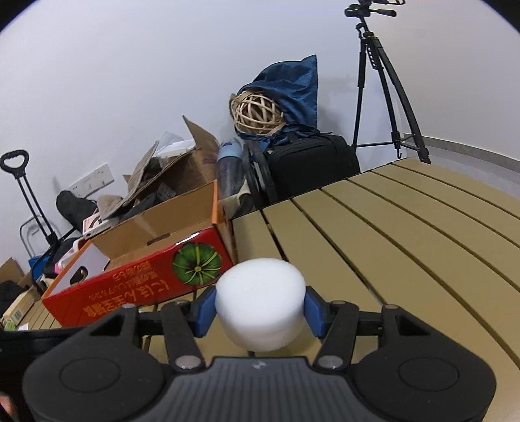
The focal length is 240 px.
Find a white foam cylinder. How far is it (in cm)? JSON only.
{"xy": [260, 312], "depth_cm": 11.4}
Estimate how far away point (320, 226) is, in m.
0.325
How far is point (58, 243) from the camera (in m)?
0.699
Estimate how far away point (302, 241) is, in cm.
30.7
